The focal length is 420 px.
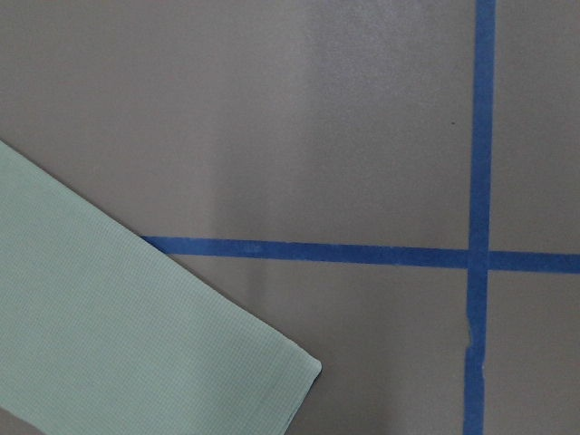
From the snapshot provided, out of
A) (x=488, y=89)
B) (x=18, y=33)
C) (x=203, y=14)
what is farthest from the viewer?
(x=18, y=33)

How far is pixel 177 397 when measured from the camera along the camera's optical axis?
0.24m

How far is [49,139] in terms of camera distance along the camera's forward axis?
265 mm

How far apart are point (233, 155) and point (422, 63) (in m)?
0.12

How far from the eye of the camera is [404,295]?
22.6 centimetres

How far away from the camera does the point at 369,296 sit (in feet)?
0.75

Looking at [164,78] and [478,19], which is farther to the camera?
[164,78]

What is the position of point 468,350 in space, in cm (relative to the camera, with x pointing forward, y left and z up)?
(22.0, -9.3, -7.0)

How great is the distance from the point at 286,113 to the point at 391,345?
0.14m

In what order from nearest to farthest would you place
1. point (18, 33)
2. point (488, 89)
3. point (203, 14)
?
point (488, 89), point (203, 14), point (18, 33)

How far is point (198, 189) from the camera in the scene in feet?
0.81

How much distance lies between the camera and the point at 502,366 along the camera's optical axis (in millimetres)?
217

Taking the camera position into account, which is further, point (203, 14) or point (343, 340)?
point (203, 14)

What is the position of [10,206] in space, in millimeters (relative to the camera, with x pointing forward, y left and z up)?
(267, 179, 6)

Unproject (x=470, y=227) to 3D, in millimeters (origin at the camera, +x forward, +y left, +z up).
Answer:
(221, -95, -6)

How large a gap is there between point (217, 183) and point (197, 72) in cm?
6.8

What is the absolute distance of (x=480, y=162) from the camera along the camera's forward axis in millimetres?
222

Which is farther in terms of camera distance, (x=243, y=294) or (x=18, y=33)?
(x=18, y=33)

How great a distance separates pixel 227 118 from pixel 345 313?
13.0 centimetres

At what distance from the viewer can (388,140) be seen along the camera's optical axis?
0.755ft

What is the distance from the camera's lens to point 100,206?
25.8cm

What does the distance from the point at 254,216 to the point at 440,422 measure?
0.490 ft

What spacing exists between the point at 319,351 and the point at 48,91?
0.763 ft
